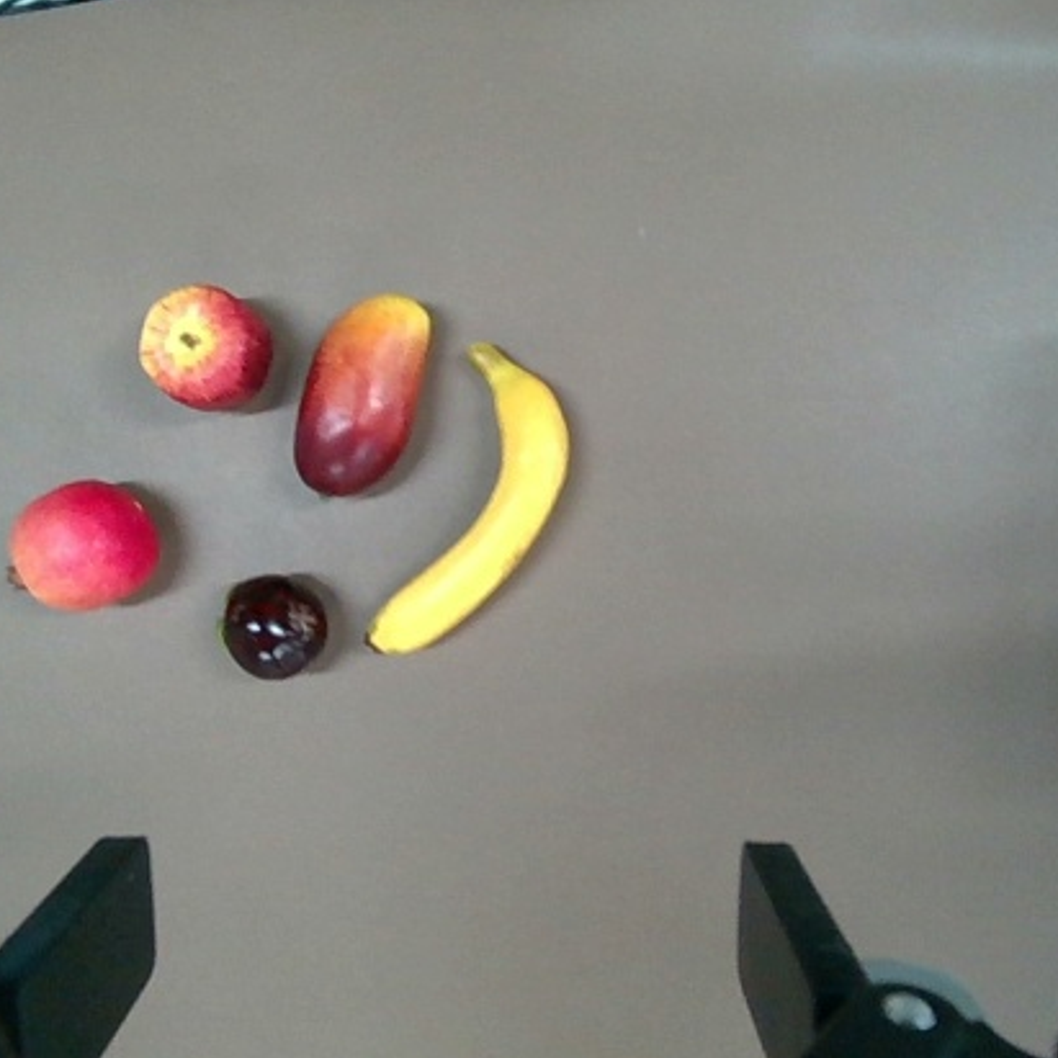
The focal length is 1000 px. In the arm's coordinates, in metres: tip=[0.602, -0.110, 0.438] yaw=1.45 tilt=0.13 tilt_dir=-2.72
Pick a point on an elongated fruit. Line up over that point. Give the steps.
Elongated fruit: pixel (359, 402)
Spot straight below the gripper: (541, 634)
Gap right in the picture ≈ -0.096 m
Gap up in the picture ≈ 0.133 m
Picture right, in the arm's axes = (cos(yaw), sin(yaw)) = (cos(1.45), sin(1.45)) = (0.121, 0.993)
Picture up, in the arm's axes = (-sin(yaw), cos(yaw)) = (-0.993, 0.121)
Move = gap right · picture right + gap up · picture up = -0.096 · (0.121, 0.993) + 0.133 · (-0.993, 0.121) = (-0.144, -0.079) m
New position = tip + move = (0.602, -0.110) + (-0.144, -0.079) = (0.458, -0.189) m
Distance to move = √((-0.144)² + (-0.079)²) = 0.164 m
Lined up before the move (within 0.02 m)? 0.164 ≥ 0.02, so no
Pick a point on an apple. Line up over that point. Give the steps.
Apple: pixel (204, 343)
Spot straight below the gripper: (541, 634)
Gap right in the picture ≈ -0.180 m
Gap up in the picture ≈ 0.168 m
Picture right, in the arm's axes = (cos(yaw), sin(yaw)) = (cos(1.45), sin(1.45)) = (0.121, 0.993)
Picture up, in the arm's axes = (-sin(yaw), cos(yaw)) = (-0.993, 0.121)
Move = gap right · picture right + gap up · picture up = -0.180 · (0.121, 0.993) + 0.168 · (-0.993, 0.121) = (-0.189, -0.158) m
New position = tip + move = (0.602, -0.110) + (-0.189, -0.158) = (0.413, -0.268) m
Distance to move = √((-0.189)² + (-0.158)²) = 0.246 m
Lined up before the move (within 0.02 m)? 0.246 ≥ 0.02, so no
